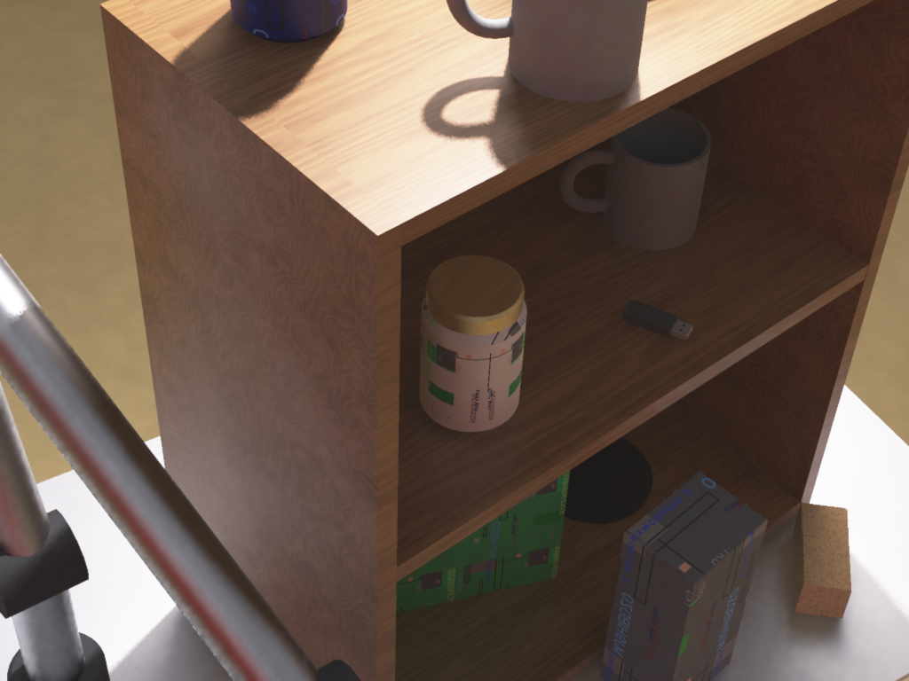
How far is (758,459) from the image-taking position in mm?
1369

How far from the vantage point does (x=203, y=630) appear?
0.927 metres

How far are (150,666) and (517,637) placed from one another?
0.281 metres

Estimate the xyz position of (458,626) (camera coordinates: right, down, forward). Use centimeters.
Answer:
(0.3, 22.1, 124.9)

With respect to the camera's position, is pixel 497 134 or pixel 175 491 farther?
pixel 175 491

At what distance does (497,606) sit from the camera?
1.264m

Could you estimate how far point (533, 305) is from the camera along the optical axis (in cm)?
112.1

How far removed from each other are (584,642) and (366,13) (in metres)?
0.560

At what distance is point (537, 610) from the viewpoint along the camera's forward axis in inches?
49.70

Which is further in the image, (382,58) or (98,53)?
(98,53)

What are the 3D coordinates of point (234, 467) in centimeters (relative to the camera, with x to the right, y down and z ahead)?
(-14.3, 8.3, 105.1)

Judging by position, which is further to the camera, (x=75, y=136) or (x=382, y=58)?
(x=75, y=136)

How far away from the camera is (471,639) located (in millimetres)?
1241

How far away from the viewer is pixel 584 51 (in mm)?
821

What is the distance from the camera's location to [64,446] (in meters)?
0.940

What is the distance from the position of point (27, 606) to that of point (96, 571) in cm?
20.8

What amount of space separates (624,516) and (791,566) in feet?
0.464

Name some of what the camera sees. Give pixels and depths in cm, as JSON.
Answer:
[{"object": "box", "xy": [821, 560], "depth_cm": 127.9}, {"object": "USB stick", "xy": [656, 320], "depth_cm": 110.0}]
